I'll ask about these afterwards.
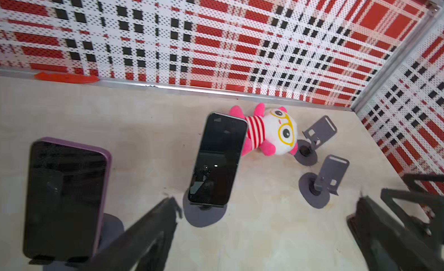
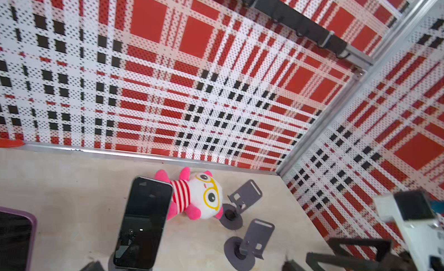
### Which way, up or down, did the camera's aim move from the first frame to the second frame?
up

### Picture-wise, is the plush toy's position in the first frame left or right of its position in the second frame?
right

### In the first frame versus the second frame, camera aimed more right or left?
left

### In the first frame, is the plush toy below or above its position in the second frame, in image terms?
above

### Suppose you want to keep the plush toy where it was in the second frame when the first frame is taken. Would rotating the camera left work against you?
yes

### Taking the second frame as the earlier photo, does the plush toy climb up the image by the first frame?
yes

